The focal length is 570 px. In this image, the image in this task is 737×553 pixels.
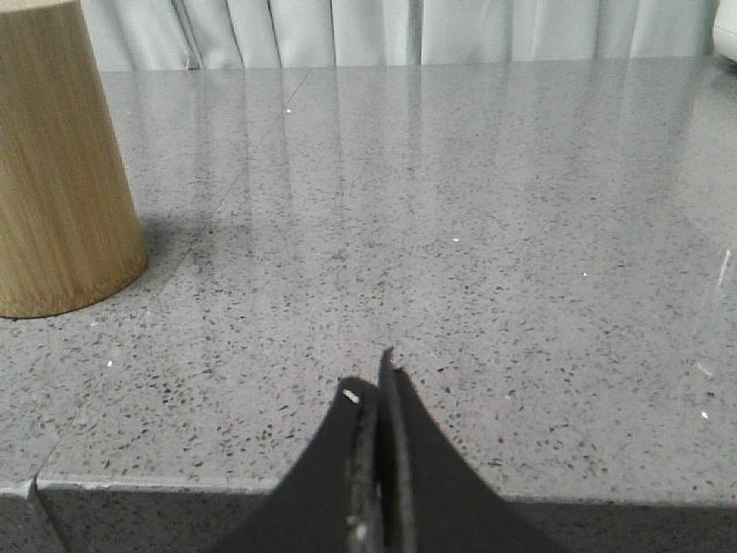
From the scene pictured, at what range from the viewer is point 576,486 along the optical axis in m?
0.176

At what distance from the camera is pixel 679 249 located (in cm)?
29.9

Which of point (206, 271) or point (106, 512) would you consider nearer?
point (106, 512)

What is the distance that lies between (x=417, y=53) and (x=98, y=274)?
56.4 cm

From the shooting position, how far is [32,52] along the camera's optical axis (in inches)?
8.67

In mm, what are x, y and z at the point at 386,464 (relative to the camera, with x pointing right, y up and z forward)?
(3, -32, 92)

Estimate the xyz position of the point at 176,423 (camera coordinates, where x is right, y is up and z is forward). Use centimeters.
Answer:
(-6.8, -5.7, 20.5)

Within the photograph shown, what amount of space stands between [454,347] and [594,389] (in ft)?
0.181

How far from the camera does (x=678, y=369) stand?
0.220 meters

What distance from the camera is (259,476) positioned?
184 mm

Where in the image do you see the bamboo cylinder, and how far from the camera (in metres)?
(61, 161), 0.239 metres

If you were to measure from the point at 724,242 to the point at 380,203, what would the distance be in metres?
0.192

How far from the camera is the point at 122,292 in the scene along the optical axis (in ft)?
0.926

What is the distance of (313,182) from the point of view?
0.398 meters

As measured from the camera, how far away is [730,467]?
0.180 m

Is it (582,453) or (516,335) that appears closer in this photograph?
(582,453)

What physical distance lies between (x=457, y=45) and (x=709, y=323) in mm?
557

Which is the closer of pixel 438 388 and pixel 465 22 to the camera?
pixel 438 388
